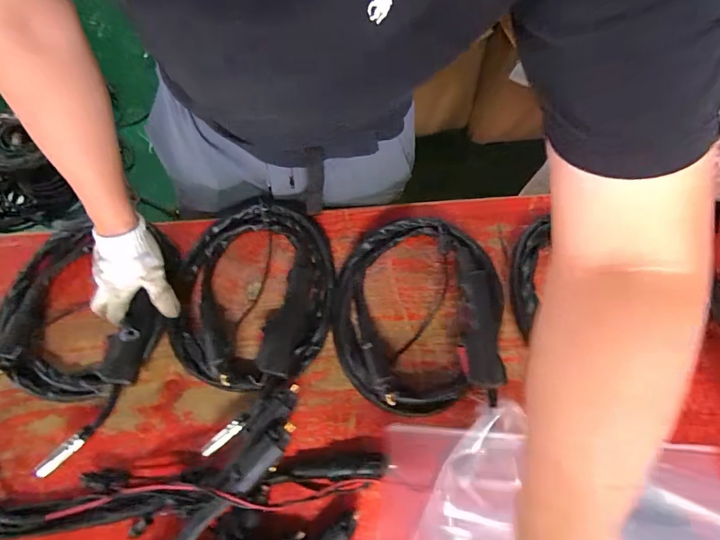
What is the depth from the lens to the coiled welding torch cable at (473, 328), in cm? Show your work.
Edge pixels: (418, 217), (418, 415)
True span across the view ≈ 28.0 cm
Span in pixels = 415 − 217 = 198 px
Focal length ≈ 420 px
Distance = focal length × true span ÷ span in pixels = 420 × 28.0 ÷ 198 = 59.4 cm
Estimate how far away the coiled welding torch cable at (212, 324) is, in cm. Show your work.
Edge pixels: (255, 198), (255, 391)
True span across the view ≈ 28.5 cm
Span in pixels = 391 − 198 = 193 px
Distance = focal length × true span ÷ span in pixels = 420 × 28.5 ÷ 193 = 62.0 cm
